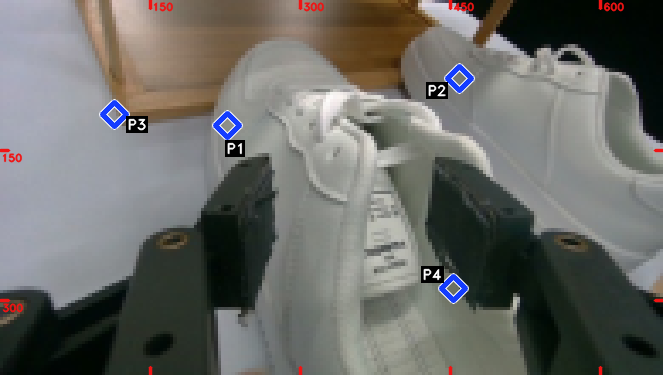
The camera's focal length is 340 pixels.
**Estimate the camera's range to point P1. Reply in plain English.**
Depth: 18.9 centimeters.

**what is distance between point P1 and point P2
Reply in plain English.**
Straight line: 22.4 centimeters.

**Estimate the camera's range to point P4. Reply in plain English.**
It's 15.4 centimeters away.

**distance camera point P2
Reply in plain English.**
31.2 centimeters or so.

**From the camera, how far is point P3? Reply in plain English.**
About 22.6 centimeters from the camera.

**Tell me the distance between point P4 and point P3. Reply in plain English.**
Straight line: 23.3 centimeters.

